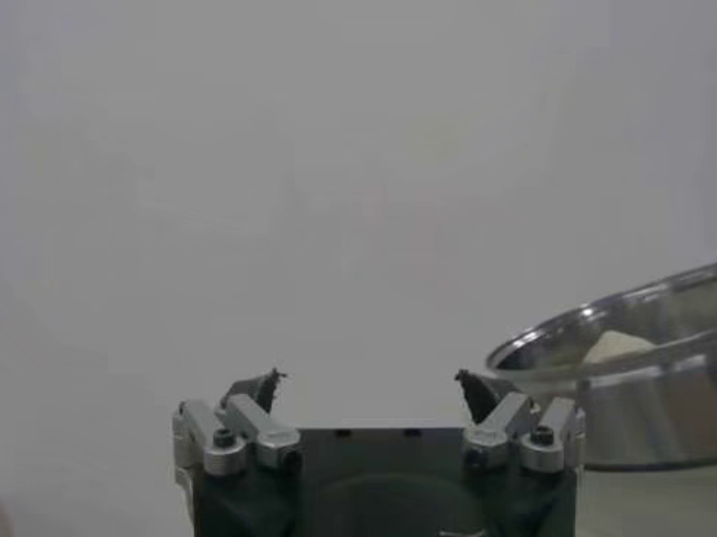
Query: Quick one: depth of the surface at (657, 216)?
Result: 29.0 inches from the camera.
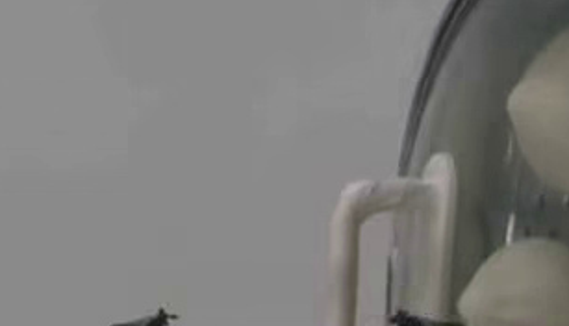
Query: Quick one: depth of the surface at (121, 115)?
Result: 21.0 inches from the camera.
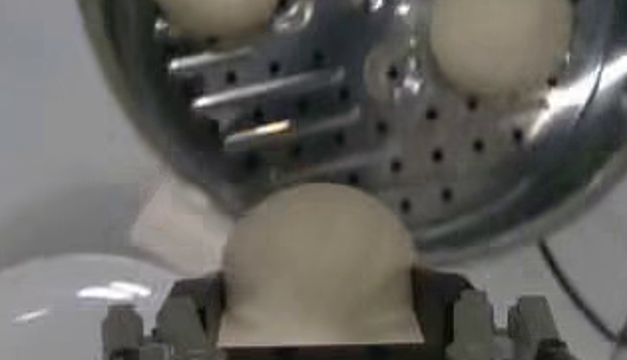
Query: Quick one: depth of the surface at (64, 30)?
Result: 19.3 inches from the camera.
